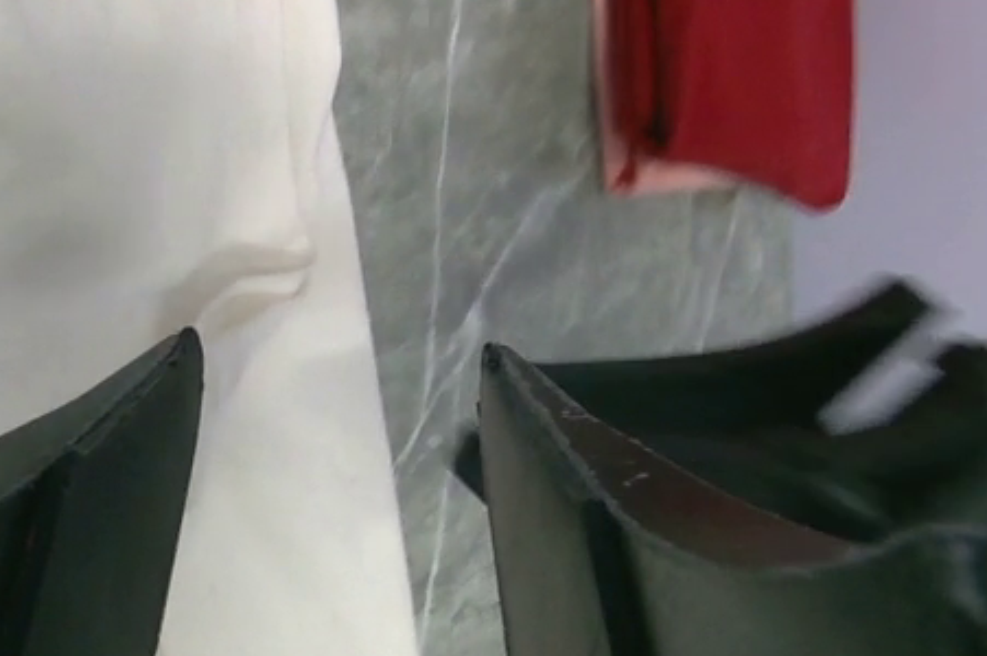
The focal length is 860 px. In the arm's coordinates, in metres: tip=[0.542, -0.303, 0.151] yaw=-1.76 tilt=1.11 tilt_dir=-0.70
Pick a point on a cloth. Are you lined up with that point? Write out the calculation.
Cloth: pixel (9, 16)
Going straight down, the gripper lands at: (32, 321)
Error right in the picture ≈ -0.016 m
Error up in the picture ≈ 0.078 m
Picture right, in the arm's axes = (cos(yaw), sin(yaw)) = (cos(-1.76), sin(-1.76)) = (-0.188, -0.982)
Picture up, in the arm's axes = (-sin(yaw), cos(yaw)) = (0.982, -0.188)
Move = error right × picture right + error up × picture up = -0.016 × (-0.188, -0.982) + 0.078 × (0.982, -0.188) = (0.080, 0.001) m
Target = tip + move = (0.542, -0.303) + (0.080, 0.001) = (0.622, -0.302) m
Length of the move = √(0.080² + 0.001²) = 0.080 m
Lined up (within 0.02 m)? 0.080 ≥ 0.02, so no
